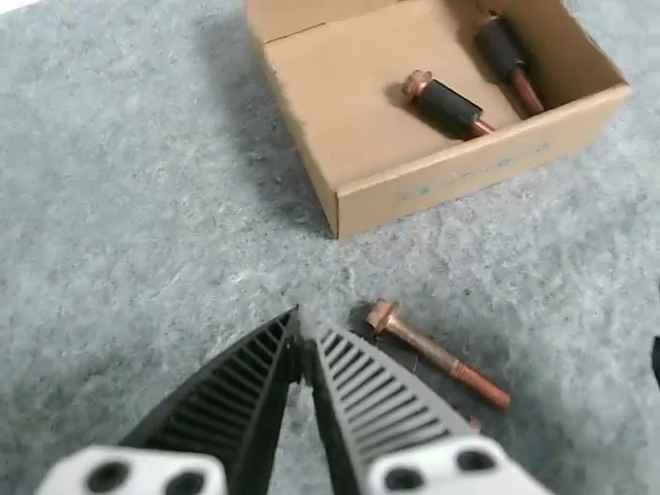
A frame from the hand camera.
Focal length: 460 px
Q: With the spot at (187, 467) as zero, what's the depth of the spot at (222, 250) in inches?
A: 6.9 in
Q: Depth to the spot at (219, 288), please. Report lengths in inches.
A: 9.4 in
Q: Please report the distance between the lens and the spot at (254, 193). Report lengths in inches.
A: 10.2 in
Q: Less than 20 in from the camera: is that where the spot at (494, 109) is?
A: Yes
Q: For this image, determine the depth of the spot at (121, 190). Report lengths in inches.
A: 10.3 in
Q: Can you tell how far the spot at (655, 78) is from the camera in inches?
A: 11.0 in
